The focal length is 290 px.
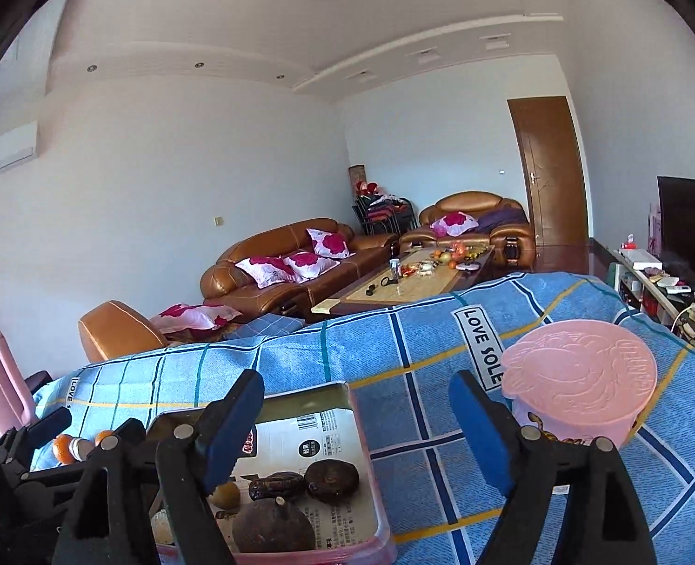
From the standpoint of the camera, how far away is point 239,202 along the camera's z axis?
281.2 cm

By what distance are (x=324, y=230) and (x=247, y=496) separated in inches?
131.62

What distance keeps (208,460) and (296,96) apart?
4.415 m

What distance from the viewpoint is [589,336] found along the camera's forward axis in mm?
135

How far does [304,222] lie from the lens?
129.74 inches

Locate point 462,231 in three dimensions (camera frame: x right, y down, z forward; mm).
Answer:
(1295, -588, 3029)

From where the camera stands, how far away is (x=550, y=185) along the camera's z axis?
305.0 centimetres

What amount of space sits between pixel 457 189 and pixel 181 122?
358.2cm

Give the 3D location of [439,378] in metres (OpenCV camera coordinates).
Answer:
(0.085, 0.088, 0.244)

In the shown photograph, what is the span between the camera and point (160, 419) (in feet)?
0.710

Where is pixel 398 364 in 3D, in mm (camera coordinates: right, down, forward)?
(49, 79, 264)

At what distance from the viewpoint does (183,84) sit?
2110 mm

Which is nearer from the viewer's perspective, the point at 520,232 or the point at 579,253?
the point at 520,232

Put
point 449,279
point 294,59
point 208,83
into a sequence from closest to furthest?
point 449,279 → point 208,83 → point 294,59

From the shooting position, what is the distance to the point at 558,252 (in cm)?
300.7

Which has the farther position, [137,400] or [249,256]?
[249,256]

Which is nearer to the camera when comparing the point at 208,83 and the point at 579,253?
the point at 208,83

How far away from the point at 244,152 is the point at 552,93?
4145 millimetres

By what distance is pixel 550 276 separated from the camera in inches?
11.04

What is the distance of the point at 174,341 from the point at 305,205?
2.847m

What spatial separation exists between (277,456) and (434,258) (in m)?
1.849

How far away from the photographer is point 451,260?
176.9 centimetres

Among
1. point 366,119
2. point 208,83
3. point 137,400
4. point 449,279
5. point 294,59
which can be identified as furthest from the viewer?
point 366,119
